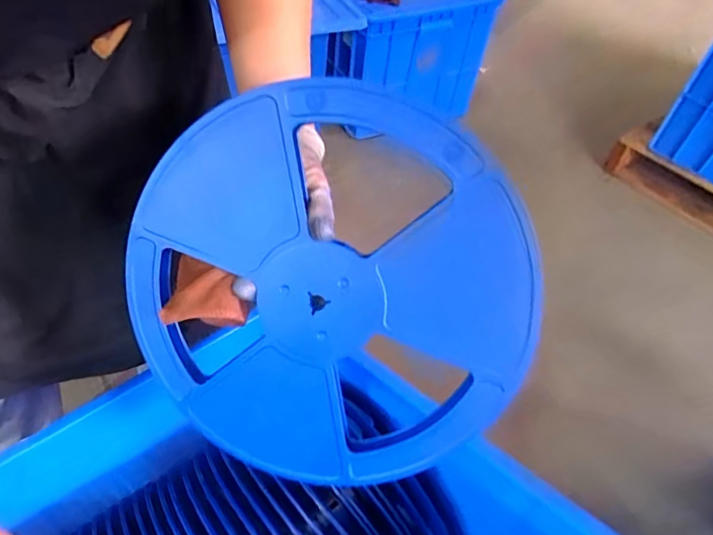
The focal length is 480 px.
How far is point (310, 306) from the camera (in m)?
0.376
